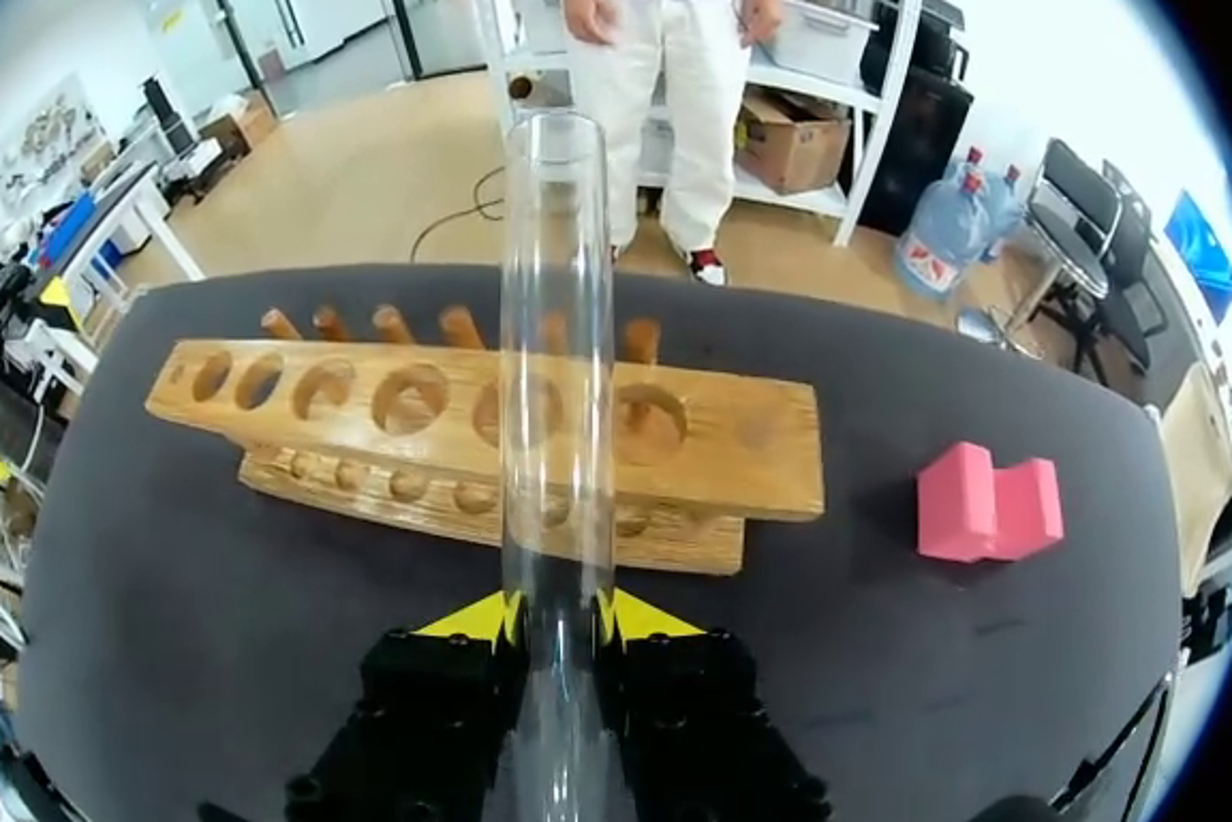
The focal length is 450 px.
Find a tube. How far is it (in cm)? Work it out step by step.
Location: (555, 272)
Endpoints: (503, 514), (612, 514)
Span in pixels = 612 - 503 = 109 px
Actual span: about 2.3 cm
Distance = focal length * actual span / span in pixels = 450 * 2.3 / 109 = 9.5 cm
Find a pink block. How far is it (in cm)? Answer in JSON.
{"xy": [955, 482], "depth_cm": 14.1}
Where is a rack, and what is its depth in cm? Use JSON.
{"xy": [507, 61], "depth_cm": 94.4}
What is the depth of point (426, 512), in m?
0.17
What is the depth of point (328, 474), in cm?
18.1
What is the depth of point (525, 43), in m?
0.92
